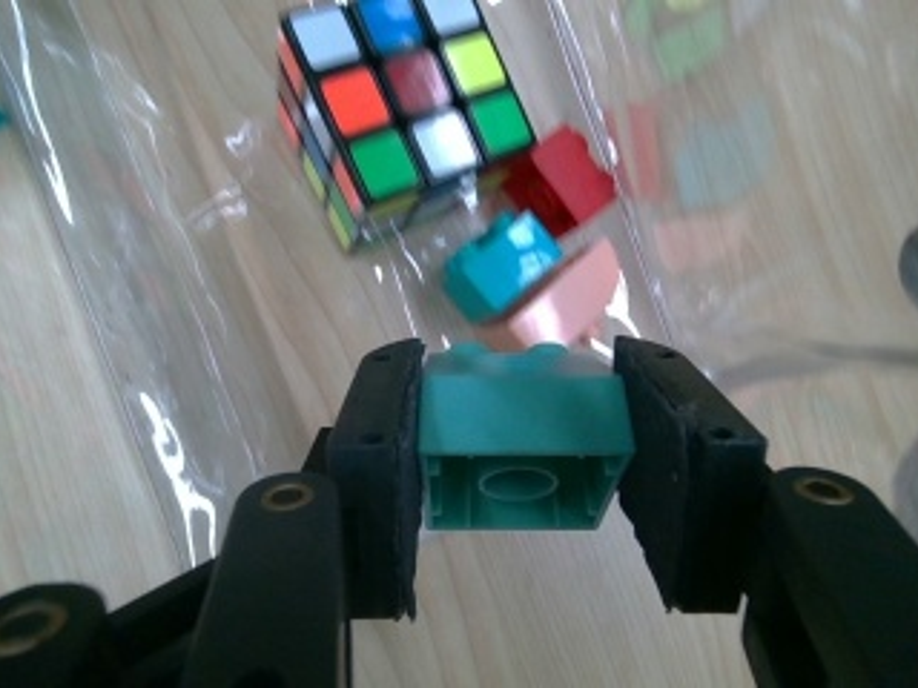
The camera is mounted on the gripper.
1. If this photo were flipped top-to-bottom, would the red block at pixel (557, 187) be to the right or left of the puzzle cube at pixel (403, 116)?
Right.
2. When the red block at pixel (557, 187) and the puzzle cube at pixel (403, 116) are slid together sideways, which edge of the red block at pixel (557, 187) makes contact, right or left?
Left.
